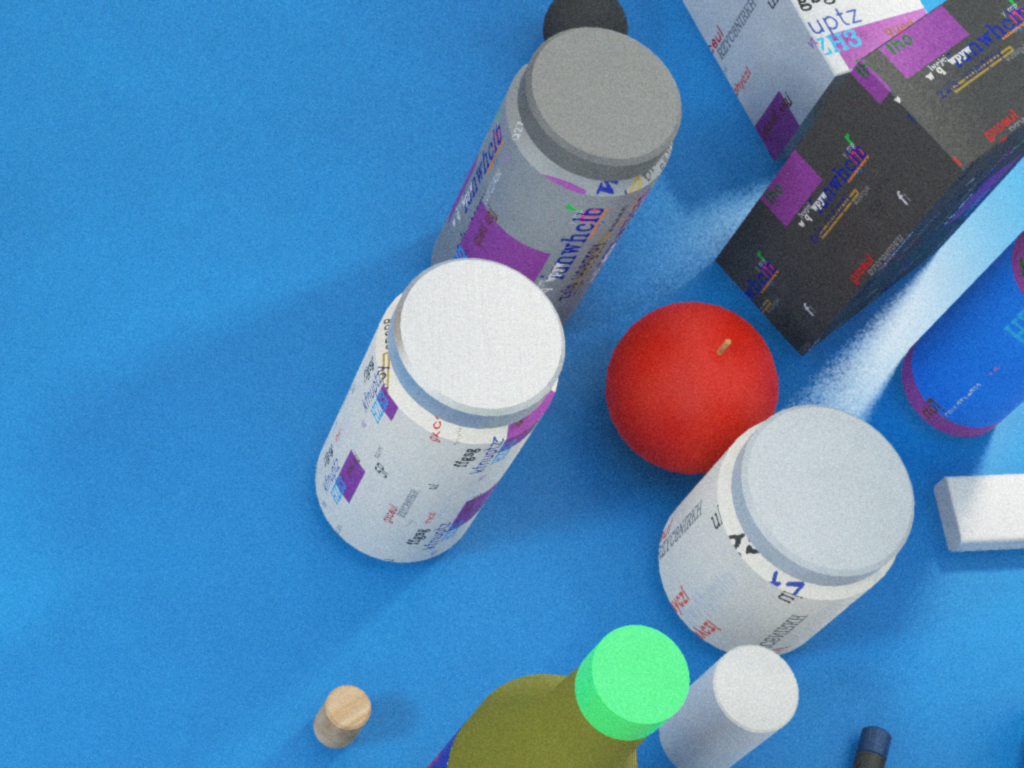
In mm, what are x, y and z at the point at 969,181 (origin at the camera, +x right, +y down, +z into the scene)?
(188, -83, 854)

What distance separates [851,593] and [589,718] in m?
0.23

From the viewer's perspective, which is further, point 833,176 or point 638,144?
point 833,176

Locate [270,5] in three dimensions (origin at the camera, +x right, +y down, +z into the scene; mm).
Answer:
(-111, -174, 958)

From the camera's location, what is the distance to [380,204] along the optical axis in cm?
92.7

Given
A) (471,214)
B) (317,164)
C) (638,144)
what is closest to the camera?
(638,144)

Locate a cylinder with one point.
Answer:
(342,716)

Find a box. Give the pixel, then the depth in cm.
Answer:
(886, 169), 84.2 cm

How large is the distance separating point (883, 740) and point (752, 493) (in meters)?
0.14

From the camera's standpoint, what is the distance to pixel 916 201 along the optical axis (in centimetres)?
83.9

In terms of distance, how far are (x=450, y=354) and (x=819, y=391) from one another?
0.874 feet

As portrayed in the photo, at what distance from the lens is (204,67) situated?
0.93m

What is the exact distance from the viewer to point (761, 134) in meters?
1.00

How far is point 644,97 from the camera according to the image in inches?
31.46

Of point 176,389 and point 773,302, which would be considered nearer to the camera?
point 176,389

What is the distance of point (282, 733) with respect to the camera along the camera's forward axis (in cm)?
81.0

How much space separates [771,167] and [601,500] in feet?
0.67

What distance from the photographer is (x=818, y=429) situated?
0.82 meters

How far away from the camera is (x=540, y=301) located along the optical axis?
755mm
